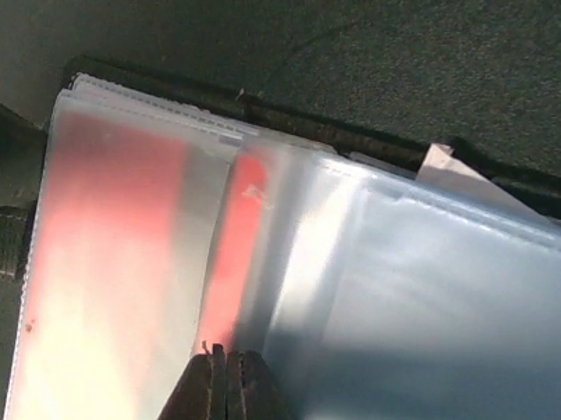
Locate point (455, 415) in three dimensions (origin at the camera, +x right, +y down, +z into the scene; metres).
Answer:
(0.023, 0.027, 0.075)

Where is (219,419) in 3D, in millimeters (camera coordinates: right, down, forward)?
(-8, 28, 73)

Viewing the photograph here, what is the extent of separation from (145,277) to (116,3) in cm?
6.5

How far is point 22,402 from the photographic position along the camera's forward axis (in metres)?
0.125

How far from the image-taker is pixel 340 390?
0.277 feet

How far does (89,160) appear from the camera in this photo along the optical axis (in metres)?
0.110

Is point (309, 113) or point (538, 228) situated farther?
point (309, 113)

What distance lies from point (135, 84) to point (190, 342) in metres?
0.058

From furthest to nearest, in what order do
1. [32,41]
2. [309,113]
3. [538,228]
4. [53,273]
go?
1. [32,41]
2. [53,273]
3. [309,113]
4. [538,228]

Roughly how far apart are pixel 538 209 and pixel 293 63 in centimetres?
4.5

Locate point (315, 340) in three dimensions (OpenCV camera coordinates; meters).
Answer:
(0.005, 0.020, 0.087)

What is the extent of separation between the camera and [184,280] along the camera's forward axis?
0.098 meters

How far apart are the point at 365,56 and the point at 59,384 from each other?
0.308ft

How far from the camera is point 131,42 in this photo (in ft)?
0.391

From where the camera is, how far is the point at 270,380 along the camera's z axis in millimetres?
80

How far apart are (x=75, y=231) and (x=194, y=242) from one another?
0.033m

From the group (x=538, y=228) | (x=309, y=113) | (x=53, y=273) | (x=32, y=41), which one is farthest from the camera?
(x=32, y=41)

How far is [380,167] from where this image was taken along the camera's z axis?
0.276ft

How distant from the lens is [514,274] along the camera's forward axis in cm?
7.2

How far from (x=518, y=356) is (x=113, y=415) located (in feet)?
0.253

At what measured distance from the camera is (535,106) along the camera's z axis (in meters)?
0.076

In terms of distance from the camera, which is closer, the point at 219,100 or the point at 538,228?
the point at 538,228

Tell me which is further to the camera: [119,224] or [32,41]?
[32,41]
